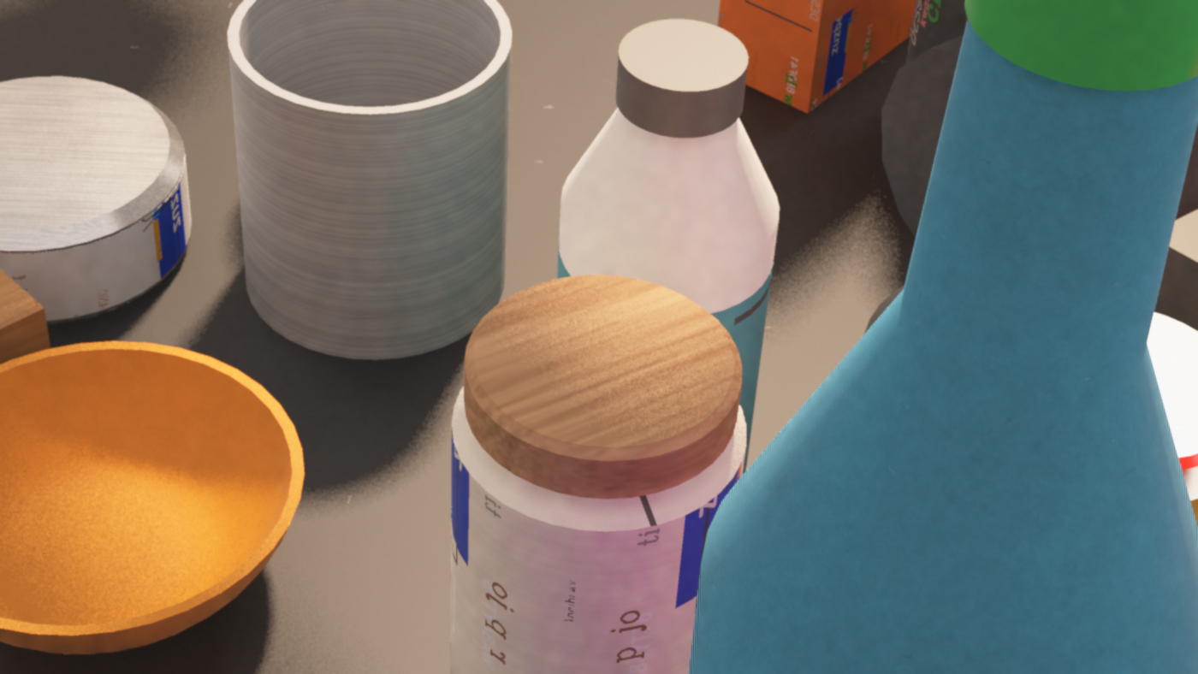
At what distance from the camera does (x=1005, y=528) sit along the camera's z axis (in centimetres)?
27.6

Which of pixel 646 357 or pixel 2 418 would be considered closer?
pixel 646 357

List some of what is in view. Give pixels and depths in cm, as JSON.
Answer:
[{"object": "mug", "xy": [373, 183], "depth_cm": 58.5}]

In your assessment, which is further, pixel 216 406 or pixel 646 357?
pixel 216 406

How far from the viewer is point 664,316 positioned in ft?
1.559

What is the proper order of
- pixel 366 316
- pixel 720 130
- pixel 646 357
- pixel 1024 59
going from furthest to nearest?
pixel 366 316 > pixel 720 130 > pixel 646 357 > pixel 1024 59

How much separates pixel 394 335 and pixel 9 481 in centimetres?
11.6

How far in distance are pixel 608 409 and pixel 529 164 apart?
26.2 cm

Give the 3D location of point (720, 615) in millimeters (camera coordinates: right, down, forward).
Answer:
(17, 39, 306)

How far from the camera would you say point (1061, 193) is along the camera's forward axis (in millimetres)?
251

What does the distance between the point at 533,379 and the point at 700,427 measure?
1.46 inches

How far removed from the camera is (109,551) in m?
0.560

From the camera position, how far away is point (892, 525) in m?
0.281

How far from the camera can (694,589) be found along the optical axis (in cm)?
47.7

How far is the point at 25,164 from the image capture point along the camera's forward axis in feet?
2.072

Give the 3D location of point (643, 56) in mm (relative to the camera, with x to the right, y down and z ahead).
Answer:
(10, -65, 498)

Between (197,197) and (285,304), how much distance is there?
0.250 feet

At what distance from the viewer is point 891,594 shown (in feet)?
0.927
